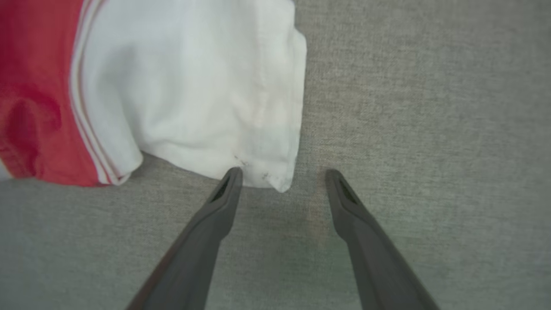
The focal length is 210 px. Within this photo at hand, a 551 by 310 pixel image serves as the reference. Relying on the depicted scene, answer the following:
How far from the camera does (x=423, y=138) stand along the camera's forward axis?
0.095 meters

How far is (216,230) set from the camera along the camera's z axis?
0.245ft

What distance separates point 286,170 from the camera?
9.1 centimetres

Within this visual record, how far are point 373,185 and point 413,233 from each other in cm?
3.1

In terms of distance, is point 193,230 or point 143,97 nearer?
point 193,230

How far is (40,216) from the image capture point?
106mm

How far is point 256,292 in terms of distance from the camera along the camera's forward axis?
4.18 inches

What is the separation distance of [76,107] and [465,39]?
172 millimetres

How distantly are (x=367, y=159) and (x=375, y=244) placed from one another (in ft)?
0.133

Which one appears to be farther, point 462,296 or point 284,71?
point 462,296

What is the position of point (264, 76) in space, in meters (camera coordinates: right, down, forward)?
(-0.004, -0.030, 0.080)

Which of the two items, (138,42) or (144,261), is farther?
(144,261)

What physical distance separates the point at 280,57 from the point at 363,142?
5.3 cm

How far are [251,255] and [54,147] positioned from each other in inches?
4.31

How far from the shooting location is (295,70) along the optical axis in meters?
0.083

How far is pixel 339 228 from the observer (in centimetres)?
8.6

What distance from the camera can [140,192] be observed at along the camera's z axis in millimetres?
101

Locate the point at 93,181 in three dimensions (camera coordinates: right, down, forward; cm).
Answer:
(-8.5, 1.2, 9.6)

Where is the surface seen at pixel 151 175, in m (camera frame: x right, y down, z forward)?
(-0.059, 0.010, 0.100)

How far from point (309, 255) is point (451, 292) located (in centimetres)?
7.6

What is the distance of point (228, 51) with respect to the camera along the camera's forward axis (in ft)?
0.287
